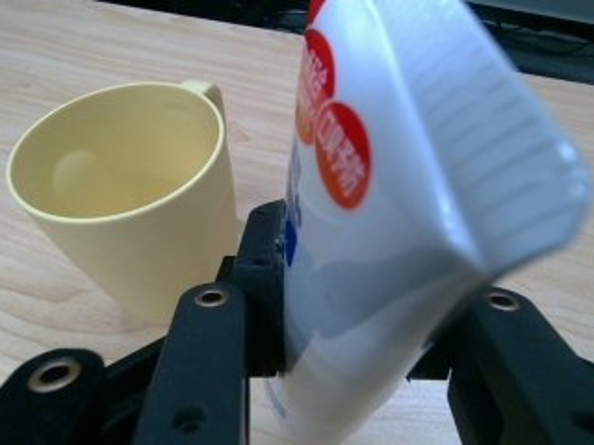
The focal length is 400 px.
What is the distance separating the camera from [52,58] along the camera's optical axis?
0.411m

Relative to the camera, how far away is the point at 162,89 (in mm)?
192

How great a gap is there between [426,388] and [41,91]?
0.402 meters

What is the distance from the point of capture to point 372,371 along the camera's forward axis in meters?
0.072

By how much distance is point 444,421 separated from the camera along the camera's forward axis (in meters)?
0.187

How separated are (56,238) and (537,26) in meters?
2.035

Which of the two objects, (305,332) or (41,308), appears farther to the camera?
(41,308)

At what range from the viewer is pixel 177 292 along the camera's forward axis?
0.190 meters

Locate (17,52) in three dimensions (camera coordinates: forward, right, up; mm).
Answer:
(420, -291, 177)

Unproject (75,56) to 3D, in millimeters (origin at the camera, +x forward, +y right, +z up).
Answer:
(411, -227, 170)

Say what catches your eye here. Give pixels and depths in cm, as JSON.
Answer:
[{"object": "tube", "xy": [409, 186], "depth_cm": 5.0}, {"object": "cup", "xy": [125, 186], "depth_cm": 22.0}]

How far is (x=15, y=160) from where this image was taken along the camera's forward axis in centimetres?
16.2

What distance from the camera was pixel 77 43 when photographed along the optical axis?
0.428 m

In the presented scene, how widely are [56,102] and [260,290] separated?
0.367 meters

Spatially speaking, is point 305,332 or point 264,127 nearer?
point 305,332

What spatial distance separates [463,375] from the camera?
74 millimetres

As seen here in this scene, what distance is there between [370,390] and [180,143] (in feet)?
0.553

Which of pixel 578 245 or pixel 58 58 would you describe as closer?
pixel 578 245
